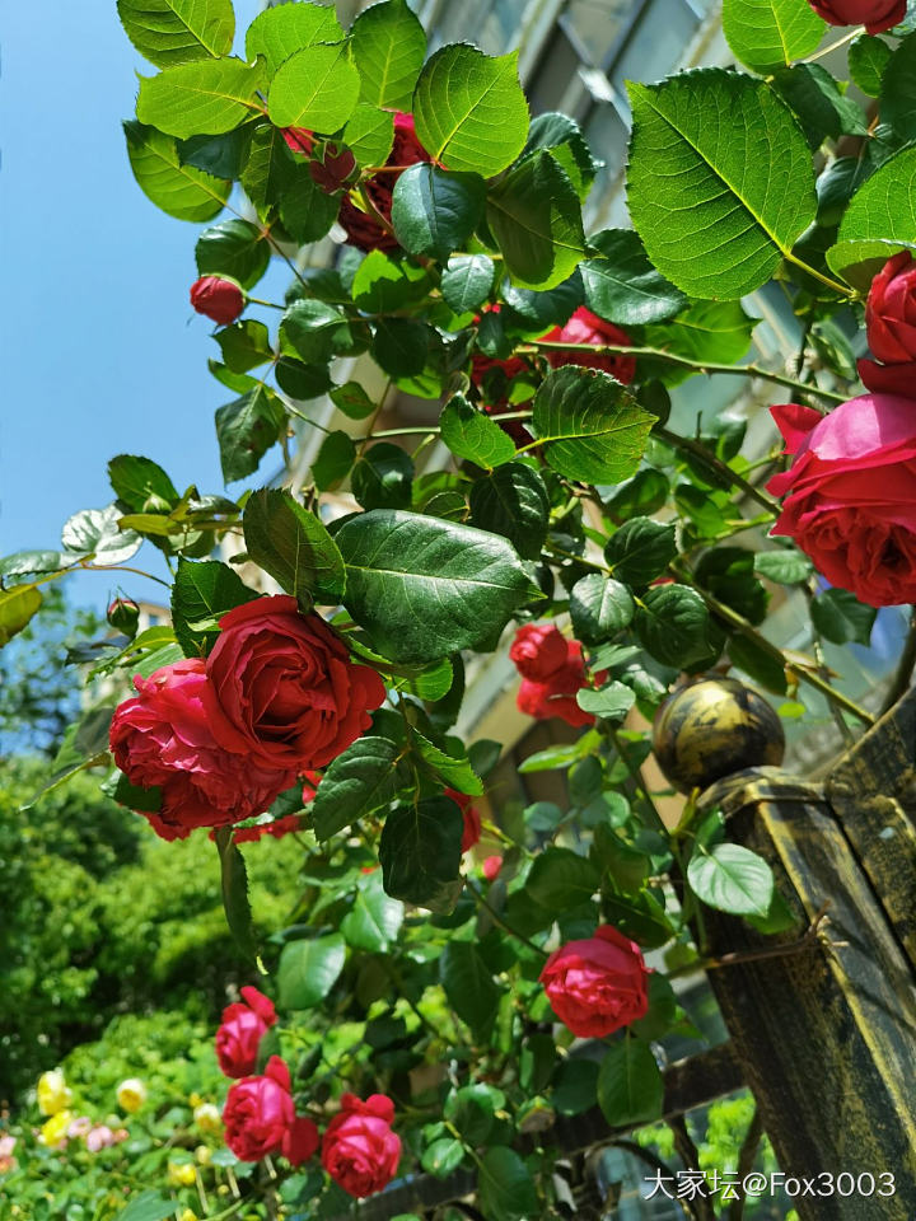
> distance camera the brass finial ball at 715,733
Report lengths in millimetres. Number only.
787
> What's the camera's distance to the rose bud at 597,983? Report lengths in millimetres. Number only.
736
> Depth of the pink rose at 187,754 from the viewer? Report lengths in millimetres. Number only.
474
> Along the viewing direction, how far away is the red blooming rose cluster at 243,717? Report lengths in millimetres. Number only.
446
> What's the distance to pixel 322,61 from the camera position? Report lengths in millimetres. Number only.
523
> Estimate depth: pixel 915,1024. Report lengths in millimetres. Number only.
621
